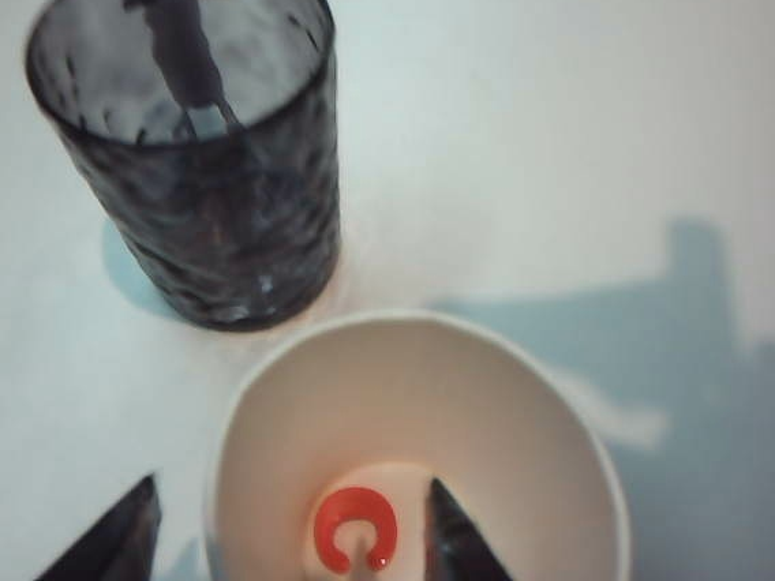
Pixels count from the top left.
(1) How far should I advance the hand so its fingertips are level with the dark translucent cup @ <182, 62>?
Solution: ~5.8in
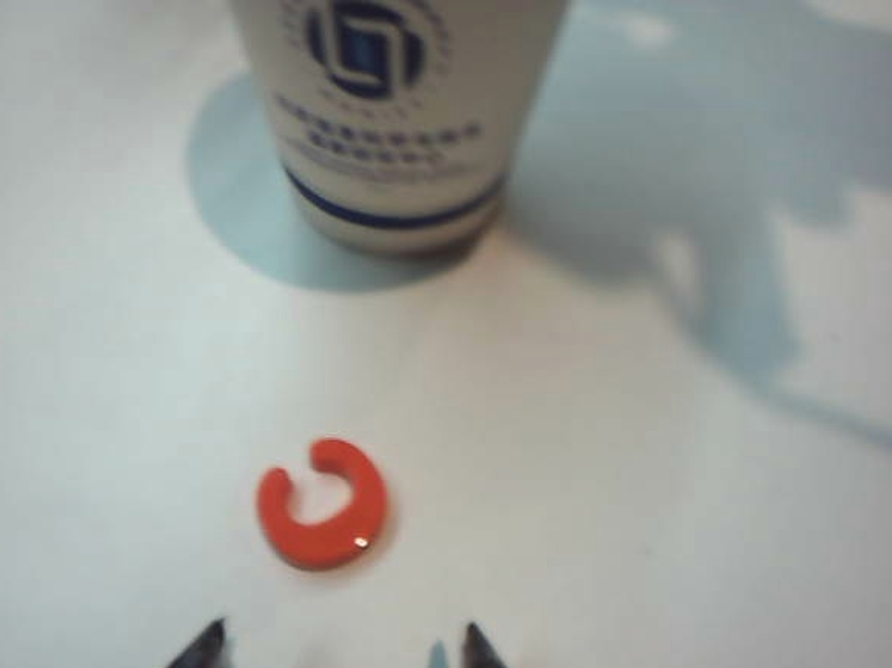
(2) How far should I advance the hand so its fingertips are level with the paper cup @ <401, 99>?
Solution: ~2.2in
